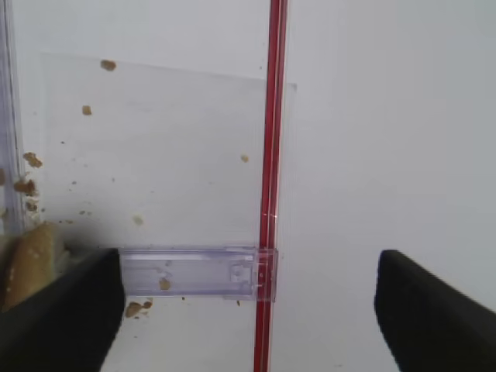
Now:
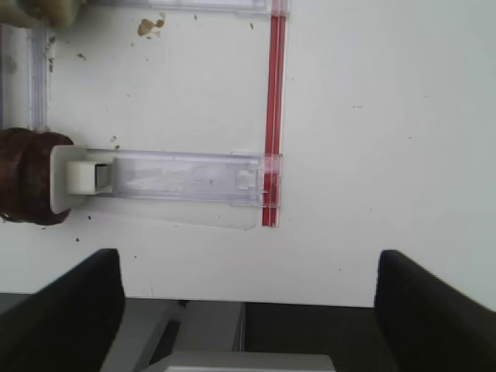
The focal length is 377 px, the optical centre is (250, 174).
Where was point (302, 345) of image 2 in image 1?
out of view
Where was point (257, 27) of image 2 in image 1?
[243, 306]
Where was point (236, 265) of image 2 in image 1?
out of view
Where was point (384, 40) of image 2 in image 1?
[364, 312]
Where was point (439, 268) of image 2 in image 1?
out of view
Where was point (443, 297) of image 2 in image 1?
on the gripper
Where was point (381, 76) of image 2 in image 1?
[360, 342]
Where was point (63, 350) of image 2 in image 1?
on the gripper
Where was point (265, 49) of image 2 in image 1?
[250, 324]
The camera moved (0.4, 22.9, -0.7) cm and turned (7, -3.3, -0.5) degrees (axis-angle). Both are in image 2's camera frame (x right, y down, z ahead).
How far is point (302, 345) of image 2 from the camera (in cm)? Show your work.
In image 1: out of view, so can't triangulate
Depth ~ 80.4 cm
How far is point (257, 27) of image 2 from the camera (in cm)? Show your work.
In image 1: (243, 306)
Lens distortion: small
Corrected for the turn = (243, 306) rotated by (-7, 3.3, 0.5) degrees = (264, 360)
Parallax in y = 360 - 27 = 333 px
Pixels from centre = 360 - 174 = 186 px
Depth = (focal length * move down - pixels from centre * move ahead) / parallax = (377 * 22.9 - 186 * (-0.7)) / 333 = (8633.3 - (-130.2)) / 333 = 8763.5 / 333 = 26.3 cm
